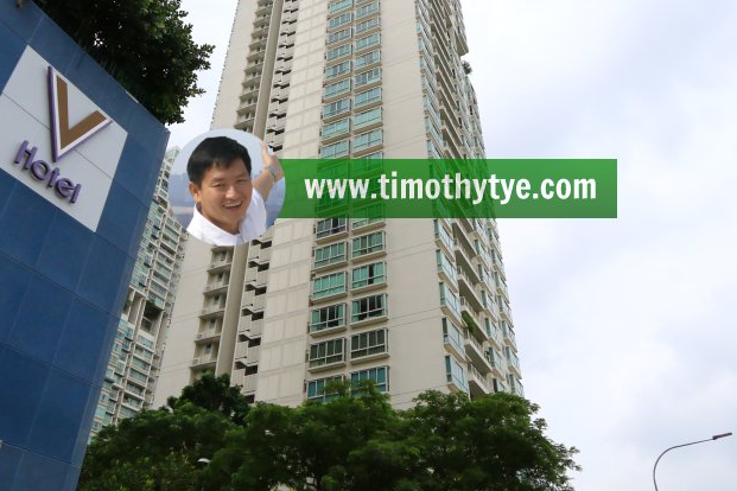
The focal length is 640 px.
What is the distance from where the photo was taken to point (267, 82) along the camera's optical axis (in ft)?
198

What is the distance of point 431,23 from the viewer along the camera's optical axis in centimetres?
5547

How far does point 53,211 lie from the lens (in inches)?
619

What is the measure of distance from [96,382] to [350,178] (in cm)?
3059

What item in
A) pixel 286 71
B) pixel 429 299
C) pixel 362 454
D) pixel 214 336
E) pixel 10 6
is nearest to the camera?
pixel 10 6

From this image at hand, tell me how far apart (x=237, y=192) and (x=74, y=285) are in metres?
6.29

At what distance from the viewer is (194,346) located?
4821 cm

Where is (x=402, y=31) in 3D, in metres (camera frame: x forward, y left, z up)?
(51.07, -2.85, 17.53)

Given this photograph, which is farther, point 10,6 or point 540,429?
point 540,429

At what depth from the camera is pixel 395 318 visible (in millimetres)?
38193

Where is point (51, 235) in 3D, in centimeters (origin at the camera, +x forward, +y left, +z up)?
(1557, 747, 29)

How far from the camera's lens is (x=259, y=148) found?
73.3 feet

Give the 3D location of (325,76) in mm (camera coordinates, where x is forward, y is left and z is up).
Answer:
(53115, 3523, 14273)

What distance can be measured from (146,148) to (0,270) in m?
5.79

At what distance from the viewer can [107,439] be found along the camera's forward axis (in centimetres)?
2805

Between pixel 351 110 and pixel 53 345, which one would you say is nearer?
pixel 53 345

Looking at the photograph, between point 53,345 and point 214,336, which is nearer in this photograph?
point 53,345

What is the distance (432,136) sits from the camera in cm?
4570

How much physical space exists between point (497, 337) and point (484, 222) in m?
11.5

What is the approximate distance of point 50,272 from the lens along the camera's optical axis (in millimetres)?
15482

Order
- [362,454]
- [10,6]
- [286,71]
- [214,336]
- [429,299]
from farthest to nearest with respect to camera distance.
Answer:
[286,71]
[214,336]
[429,299]
[362,454]
[10,6]

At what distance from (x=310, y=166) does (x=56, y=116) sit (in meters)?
32.7

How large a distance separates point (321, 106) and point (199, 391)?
2678cm
